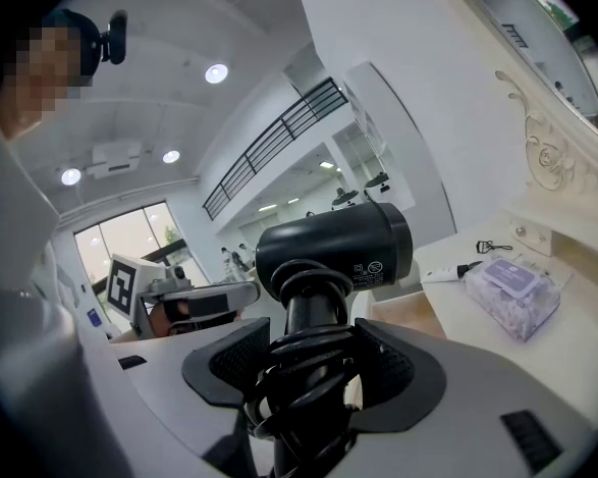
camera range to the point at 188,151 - 3.91 metres
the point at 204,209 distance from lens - 5.31 metres
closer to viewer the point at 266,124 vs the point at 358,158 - the point at 266,124
